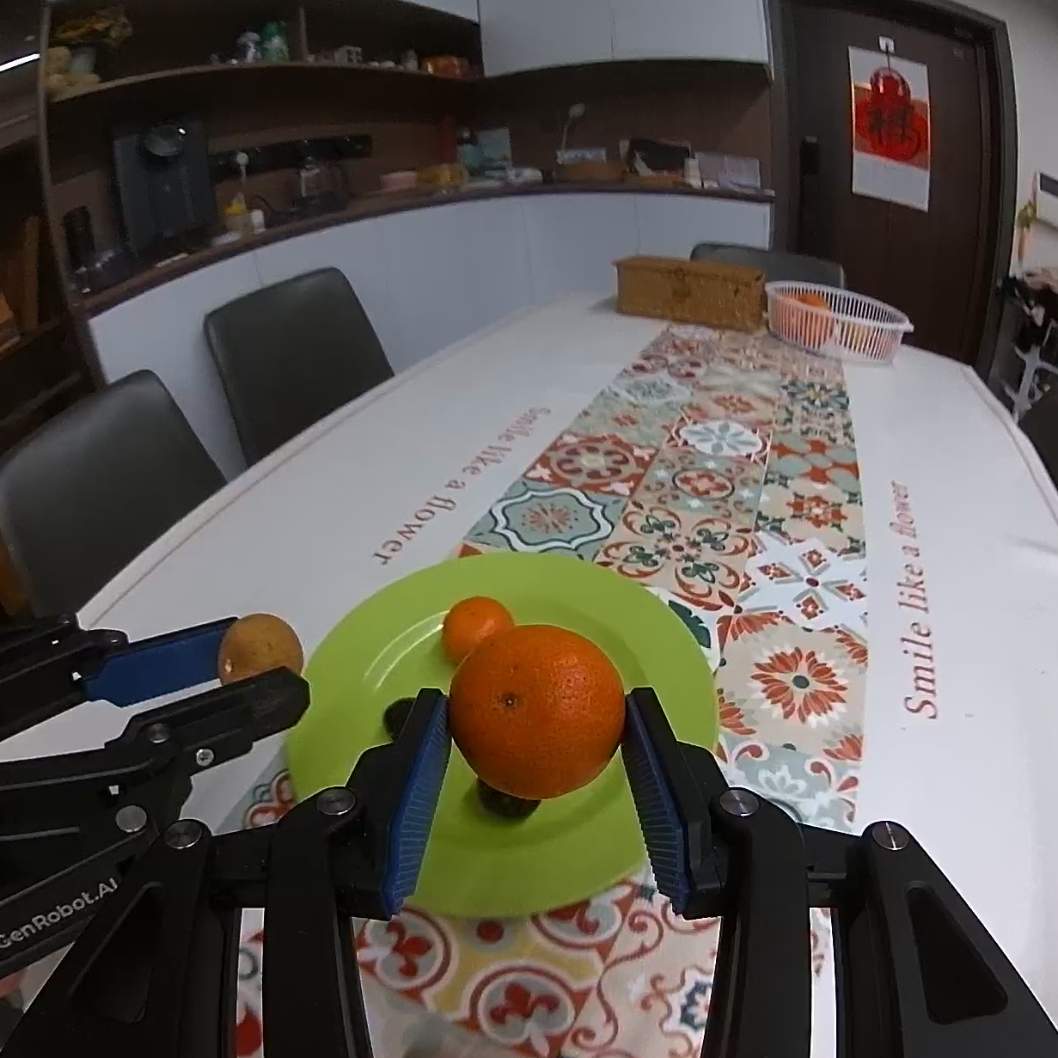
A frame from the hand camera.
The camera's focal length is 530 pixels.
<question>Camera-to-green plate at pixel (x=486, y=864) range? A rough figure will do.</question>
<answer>About 19cm</answer>
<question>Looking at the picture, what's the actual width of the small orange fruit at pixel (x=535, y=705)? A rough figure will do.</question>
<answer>About 4cm</answer>
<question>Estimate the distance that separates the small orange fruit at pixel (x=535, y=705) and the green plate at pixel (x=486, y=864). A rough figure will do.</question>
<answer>About 14cm</answer>
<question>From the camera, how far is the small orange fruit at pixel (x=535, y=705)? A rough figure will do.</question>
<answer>About 10cm</answer>
